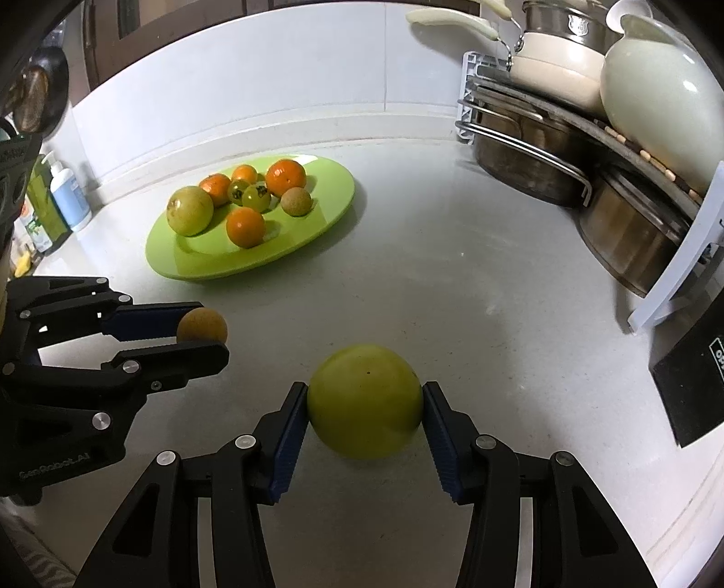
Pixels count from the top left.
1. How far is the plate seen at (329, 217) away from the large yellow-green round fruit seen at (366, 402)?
6.3 inches.
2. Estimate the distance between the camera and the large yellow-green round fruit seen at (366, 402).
3.6 inches.
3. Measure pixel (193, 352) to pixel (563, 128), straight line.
14.5 inches.
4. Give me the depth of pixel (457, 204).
10.5 inches.
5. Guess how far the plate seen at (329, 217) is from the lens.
8.5 inches.
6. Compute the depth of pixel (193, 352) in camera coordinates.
4.0 inches.
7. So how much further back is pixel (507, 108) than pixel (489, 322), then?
2.6 inches.
